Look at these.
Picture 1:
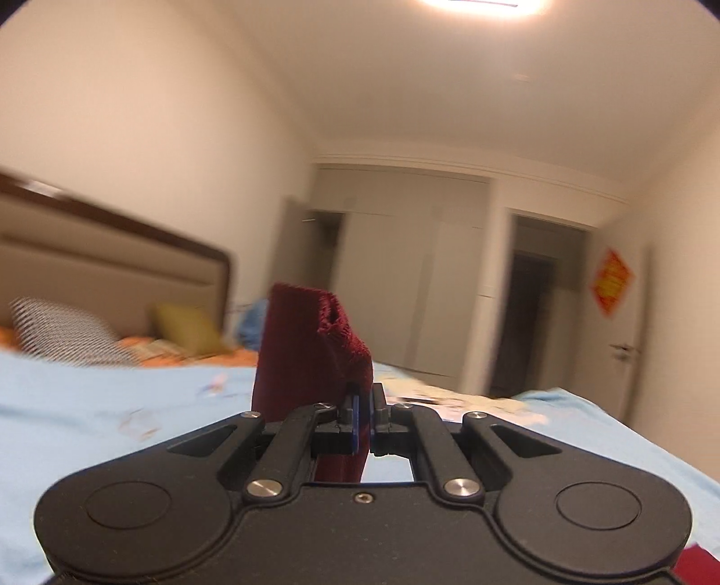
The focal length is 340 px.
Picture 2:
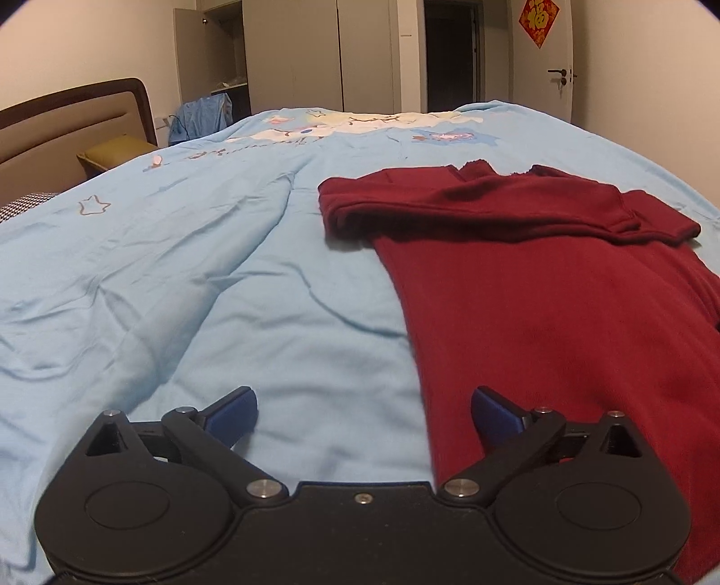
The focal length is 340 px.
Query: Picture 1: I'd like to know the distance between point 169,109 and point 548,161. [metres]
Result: 3.09 m
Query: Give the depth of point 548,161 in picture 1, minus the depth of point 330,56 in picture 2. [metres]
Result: 0.41 m
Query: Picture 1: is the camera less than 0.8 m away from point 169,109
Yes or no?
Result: no
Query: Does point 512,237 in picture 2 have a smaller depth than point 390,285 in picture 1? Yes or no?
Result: yes
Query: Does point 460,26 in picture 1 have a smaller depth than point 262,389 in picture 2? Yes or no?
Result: no
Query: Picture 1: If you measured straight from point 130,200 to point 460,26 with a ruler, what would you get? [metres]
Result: 2.15 m
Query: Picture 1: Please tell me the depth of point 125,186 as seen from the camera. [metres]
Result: 1.35 m
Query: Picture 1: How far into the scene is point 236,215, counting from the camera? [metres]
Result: 2.32 m
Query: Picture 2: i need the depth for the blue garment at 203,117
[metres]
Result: 2.05 m
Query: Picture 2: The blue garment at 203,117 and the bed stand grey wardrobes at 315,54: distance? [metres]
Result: 1.05 m
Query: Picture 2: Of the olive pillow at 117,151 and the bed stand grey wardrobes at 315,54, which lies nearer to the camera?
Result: the olive pillow
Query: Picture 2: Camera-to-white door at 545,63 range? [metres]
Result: 1.68 m
